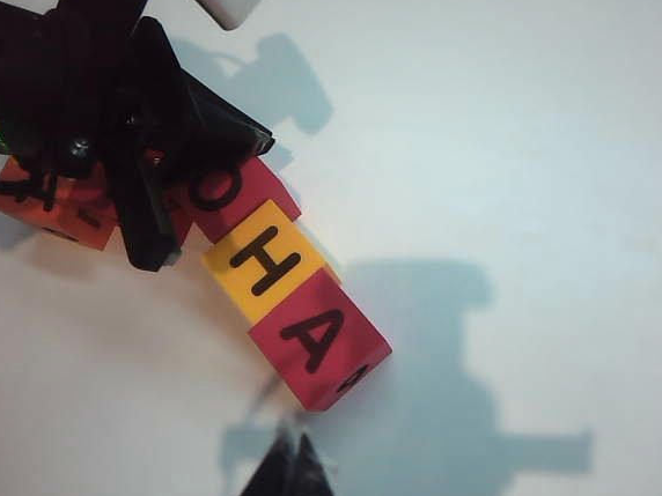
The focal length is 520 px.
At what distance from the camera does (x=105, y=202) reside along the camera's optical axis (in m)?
0.331

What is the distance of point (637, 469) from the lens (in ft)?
0.869

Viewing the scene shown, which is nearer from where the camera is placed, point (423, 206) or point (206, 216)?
point (206, 216)

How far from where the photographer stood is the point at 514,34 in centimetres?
34.7

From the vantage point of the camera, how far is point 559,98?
1.079ft

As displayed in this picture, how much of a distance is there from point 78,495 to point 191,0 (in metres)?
0.345

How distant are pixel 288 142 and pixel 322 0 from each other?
11.5 centimetres

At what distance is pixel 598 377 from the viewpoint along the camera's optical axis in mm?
280

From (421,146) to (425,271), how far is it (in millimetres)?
83

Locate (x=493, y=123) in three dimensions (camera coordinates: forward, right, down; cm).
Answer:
(33.2, 10.3, -8.0)

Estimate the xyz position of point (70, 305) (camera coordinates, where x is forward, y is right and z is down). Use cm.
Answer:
(34.5, -16.8, 3.7)

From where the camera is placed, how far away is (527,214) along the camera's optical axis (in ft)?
1.022

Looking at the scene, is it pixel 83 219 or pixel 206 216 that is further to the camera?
pixel 83 219

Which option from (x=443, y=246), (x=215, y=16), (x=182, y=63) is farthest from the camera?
(x=182, y=63)

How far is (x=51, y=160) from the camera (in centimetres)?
21.9

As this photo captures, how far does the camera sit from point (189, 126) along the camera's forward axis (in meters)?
0.224

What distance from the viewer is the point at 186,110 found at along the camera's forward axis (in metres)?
0.219

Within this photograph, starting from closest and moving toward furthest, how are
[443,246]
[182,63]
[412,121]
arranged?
[443,246] < [412,121] < [182,63]

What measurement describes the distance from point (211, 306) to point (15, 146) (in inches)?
5.95

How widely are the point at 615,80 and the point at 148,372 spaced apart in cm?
34.1

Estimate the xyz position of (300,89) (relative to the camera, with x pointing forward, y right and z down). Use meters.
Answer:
(0.363, -0.021, -0.110)

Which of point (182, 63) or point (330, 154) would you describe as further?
point (182, 63)

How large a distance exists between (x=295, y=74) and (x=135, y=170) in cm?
18.7
